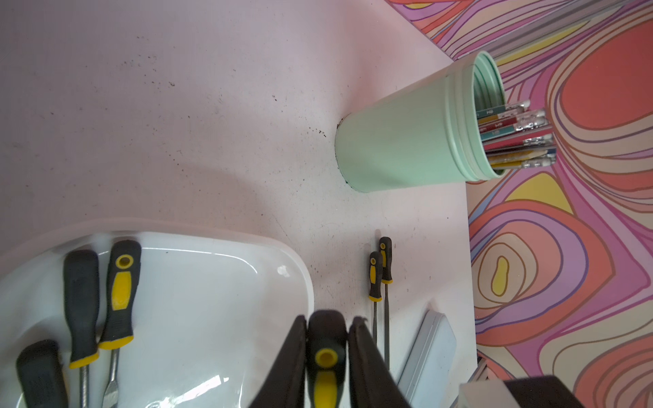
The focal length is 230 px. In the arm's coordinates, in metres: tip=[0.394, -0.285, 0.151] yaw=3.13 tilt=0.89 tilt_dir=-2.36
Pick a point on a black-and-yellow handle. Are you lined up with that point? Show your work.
Black-and-yellow handle: pixel (123, 272)
Going straight down, the gripper lands at: (225, 278)
Gap right in the picture ~ -0.067 m
Gap up in the picture ~ 0.014 m
Picture right, in the arm's axes = (cos(yaw), sin(yaw)) = (cos(3.13), sin(3.13)) = (-1.000, 0.012)
Picture up, in the arm's axes = (-sin(yaw), cos(yaw)) = (-0.012, -1.000)
Move = gap right * picture right + gap up * picture up = -0.067 * (-1.000, 0.012) + 0.014 * (-0.012, -1.000) = (0.067, -0.015) m
Target = tip + move = (0.394, -0.285) + (0.067, -0.015) = (0.461, -0.300) m
Length of the move = sqrt(0.067**2 + (-0.015)**2) = 0.069 m
Lined up (within 0.02 m)? 0.069 >= 0.02, so no
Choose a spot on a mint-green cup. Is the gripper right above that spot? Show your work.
Mint-green cup: pixel (409, 142)
Going straight down, the gripper lands at: (225, 278)
Gap right in the picture ~ 0.126 m
Gap up in the picture ~ 0.114 m
Picture right, in the arm's axes = (cos(yaw), sin(yaw)) = (cos(3.13), sin(3.13)) = (-1.000, 0.012)
Picture up, in the arm's axes = (-sin(yaw), cos(yaw)) = (-0.012, -1.000)
Move = gap right * picture right + gap up * picture up = 0.126 * (-1.000, 0.012) + 0.114 * (-0.012, -1.000) = (-0.127, -0.112) m
Target = tip + move = (0.394, -0.285) + (-0.127, -0.112) = (0.267, -0.397) m
Length of the move = sqrt((-0.127)**2 + (-0.112)**2) = 0.169 m
Lined up (within 0.02 m)? 0.169 >= 0.02, so no
